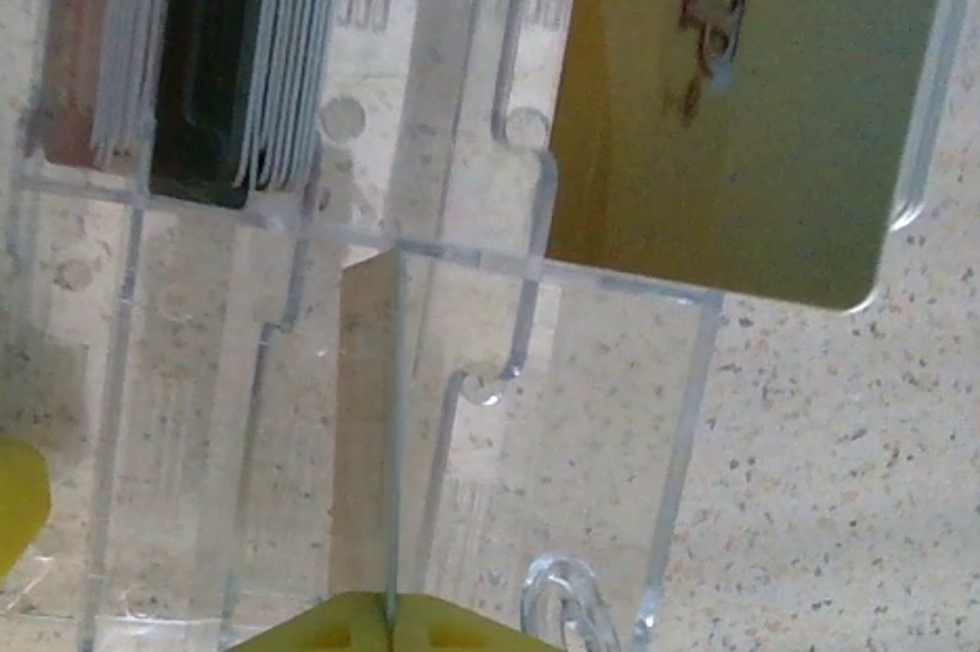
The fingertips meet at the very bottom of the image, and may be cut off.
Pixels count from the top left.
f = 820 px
Robot, how far forward along the tool axis is the gold card at pixel <756, 32> from your fingertips in centimetres? Round it. Number only. 2
If you want to line up with the gold card at pixel <756, 32>, is it a left or a right move? right
Is the thin tan card at pixel <372, 430> less than 4.4 centimetres from the gripper's fingertips? yes
For the hand to aim right at the gold card at pixel <756, 32>, up or down according to its camera? up
